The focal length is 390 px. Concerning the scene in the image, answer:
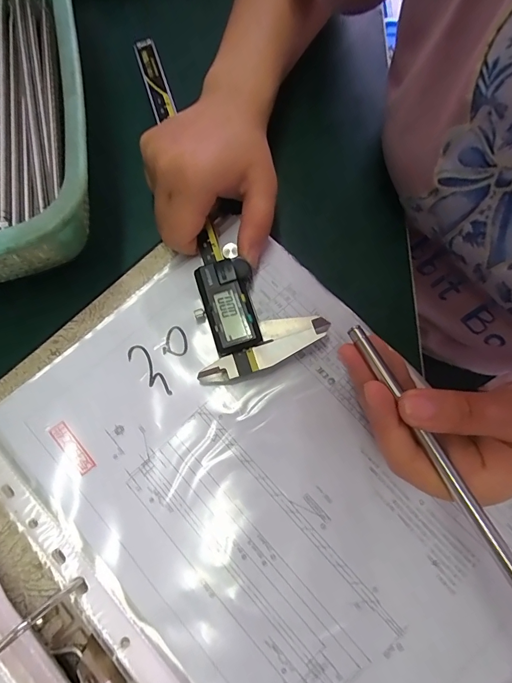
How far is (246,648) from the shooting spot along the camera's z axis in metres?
0.203

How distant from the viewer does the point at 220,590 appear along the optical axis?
21.1 centimetres

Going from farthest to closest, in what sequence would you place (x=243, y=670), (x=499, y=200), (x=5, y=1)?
(x=5, y=1) > (x=499, y=200) > (x=243, y=670)

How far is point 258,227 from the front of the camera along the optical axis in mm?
250

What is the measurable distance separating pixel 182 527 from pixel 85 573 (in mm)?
58

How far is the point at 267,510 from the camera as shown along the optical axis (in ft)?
0.728

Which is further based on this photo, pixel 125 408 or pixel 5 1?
pixel 5 1

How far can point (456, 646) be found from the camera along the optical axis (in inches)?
8.12

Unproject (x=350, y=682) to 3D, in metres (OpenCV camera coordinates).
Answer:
(0.050, 0.181, 0.199)

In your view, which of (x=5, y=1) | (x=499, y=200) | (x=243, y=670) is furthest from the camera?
(x=5, y=1)

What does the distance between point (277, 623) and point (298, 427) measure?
0.108 meters

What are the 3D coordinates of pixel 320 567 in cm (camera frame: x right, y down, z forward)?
(3.6, 12.8, 21.5)

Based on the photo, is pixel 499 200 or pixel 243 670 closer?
pixel 243 670

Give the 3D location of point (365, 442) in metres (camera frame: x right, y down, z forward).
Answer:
(0.066, 0.062, 0.236)

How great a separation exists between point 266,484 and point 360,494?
0.055 metres

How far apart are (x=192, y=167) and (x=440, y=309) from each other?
224mm

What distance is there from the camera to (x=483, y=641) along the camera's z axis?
0.680 feet

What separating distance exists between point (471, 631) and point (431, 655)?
1.01 inches

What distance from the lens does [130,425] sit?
0.235m

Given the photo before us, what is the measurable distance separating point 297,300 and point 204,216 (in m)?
0.081

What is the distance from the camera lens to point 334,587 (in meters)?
0.212

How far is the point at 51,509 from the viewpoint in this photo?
0.216 meters
